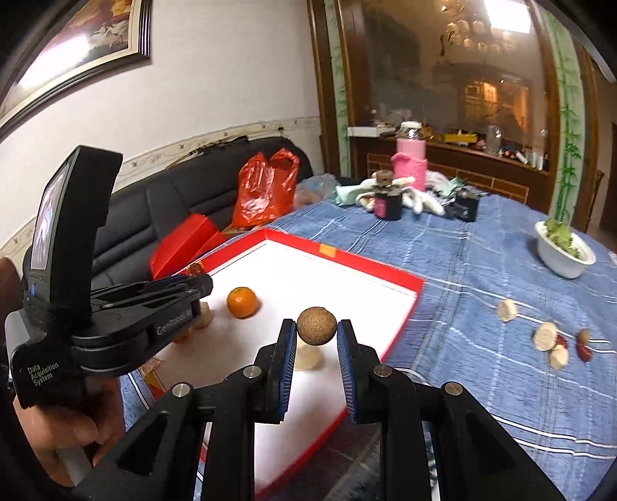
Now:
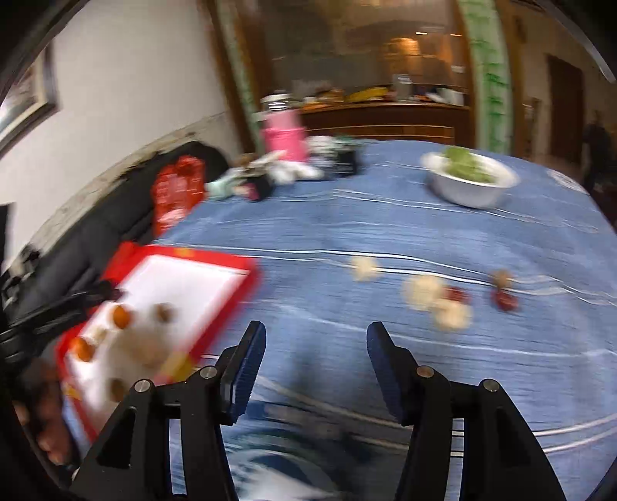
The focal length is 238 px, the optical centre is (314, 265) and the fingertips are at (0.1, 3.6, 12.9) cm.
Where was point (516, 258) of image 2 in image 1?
[589, 322]
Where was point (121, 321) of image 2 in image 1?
[249, 308]
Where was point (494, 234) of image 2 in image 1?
[576, 300]
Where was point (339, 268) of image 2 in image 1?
[483, 305]
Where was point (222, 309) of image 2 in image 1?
[405, 323]
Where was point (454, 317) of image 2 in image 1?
[562, 358]
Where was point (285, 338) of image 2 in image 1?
[459, 357]
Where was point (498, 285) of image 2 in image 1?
[581, 340]
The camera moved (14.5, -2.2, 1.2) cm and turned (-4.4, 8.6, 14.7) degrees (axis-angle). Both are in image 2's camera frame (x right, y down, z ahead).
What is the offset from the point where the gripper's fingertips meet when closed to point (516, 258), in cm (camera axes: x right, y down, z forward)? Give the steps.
Match in image 1: (589, 322)
Lens distortion: too large to triangulate
Depth ≈ 19.1 cm
Right of the camera ≈ 22.1 cm
Down from the camera ≈ -0.8 cm
Offset = (right, down, depth) − fingertips = (22.1, -0.8, 19.1) − (0.1, 3.6, 12.9) = (22.0, -4.4, 6.2) cm
Between the fingers? no
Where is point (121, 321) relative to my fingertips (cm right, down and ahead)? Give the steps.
Match in image 1: (249, 308)
Lens distortion: too large to triangulate
Depth ≈ 21.3 cm
Right of the camera ≈ -23.7 cm
Down from the camera ≈ 6.9 cm
Offset = (right, down, depth) − fingertips = (-23.7, 6.9, 21.3) − (0.1, 3.6, 12.9) = (-23.8, 3.3, 8.4) cm
Between the fingers? no
